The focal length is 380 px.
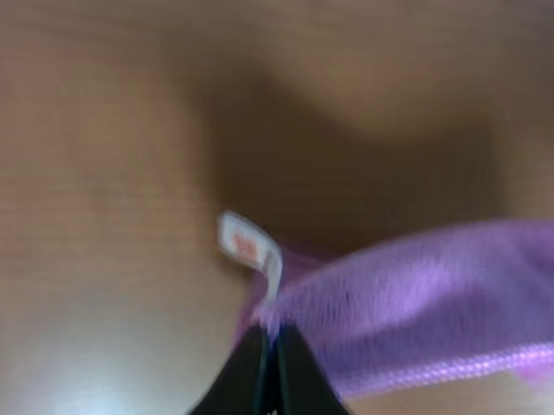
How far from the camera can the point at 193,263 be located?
0.298 metres

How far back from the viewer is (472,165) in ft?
1.267

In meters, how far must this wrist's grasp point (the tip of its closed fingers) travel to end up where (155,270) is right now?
0.216

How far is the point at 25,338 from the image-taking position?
260 mm

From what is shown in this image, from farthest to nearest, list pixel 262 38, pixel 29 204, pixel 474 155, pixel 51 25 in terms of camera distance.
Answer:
pixel 474 155 > pixel 262 38 > pixel 51 25 > pixel 29 204

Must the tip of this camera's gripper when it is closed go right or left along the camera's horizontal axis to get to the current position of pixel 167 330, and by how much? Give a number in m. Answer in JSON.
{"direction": "left", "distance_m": 0.082}

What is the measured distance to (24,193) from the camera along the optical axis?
27.2cm

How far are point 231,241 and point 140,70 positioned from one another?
160 mm

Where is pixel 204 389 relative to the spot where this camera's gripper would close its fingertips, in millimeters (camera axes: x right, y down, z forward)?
(-54, 107, 192)

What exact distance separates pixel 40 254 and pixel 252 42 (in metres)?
0.247

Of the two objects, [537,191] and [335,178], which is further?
[537,191]

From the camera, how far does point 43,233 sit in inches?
10.71

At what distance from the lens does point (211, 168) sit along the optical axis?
31.3cm

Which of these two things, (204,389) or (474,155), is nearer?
(204,389)

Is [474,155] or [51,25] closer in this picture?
[51,25]

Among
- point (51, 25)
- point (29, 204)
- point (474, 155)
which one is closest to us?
point (29, 204)

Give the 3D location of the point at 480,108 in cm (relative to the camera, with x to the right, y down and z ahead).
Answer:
(21.6, -10.5, 40.0)

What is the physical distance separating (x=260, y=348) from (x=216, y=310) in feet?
0.760

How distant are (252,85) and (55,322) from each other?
0.803ft

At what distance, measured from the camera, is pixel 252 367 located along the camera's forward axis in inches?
2.72

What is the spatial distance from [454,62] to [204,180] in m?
0.294

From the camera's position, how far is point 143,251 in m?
0.289

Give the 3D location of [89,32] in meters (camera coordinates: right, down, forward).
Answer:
(-0.153, -0.143, 0.301)

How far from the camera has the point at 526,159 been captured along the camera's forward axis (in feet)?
1.336

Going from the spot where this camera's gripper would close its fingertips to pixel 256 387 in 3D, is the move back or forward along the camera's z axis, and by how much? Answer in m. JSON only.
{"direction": "back", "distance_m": 0.031}

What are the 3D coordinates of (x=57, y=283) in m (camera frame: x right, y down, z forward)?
(-0.161, 0.055, 0.270)

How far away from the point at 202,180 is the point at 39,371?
181mm
